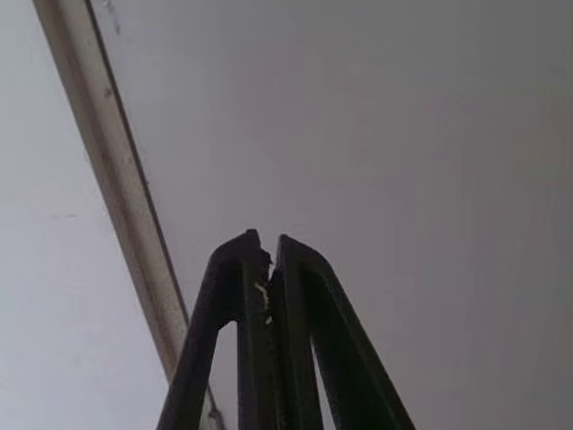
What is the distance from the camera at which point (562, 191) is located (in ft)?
2.383

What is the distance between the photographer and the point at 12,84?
2.084ft

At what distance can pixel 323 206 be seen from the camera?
740 mm

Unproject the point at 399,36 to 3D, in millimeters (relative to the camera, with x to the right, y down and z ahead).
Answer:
(86, -140, 646)

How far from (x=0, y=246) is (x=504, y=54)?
48.1 centimetres

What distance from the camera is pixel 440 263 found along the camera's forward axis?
775mm

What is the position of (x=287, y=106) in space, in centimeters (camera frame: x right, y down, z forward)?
(-0.2, -9.2, 68.0)

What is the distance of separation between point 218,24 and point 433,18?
0.168m

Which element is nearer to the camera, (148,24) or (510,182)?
(148,24)

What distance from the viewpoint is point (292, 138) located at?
699mm

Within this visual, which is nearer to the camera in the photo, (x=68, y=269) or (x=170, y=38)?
(x=170, y=38)

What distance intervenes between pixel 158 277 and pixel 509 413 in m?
0.434

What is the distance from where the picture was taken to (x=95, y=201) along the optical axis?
0.700 metres

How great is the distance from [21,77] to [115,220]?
0.159 metres

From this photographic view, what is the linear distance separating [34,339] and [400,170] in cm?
41.6

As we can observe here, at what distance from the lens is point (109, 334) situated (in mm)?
795

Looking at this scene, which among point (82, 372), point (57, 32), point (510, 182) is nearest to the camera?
point (57, 32)

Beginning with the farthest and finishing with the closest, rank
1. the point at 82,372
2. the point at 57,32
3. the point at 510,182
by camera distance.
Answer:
the point at 82,372 > the point at 510,182 > the point at 57,32

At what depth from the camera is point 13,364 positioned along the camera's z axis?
0.821 meters

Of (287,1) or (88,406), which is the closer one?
(287,1)

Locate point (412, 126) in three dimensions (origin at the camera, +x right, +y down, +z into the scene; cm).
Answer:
(10.5, -7.4, 69.2)

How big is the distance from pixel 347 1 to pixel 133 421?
0.523m

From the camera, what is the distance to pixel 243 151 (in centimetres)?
70.7
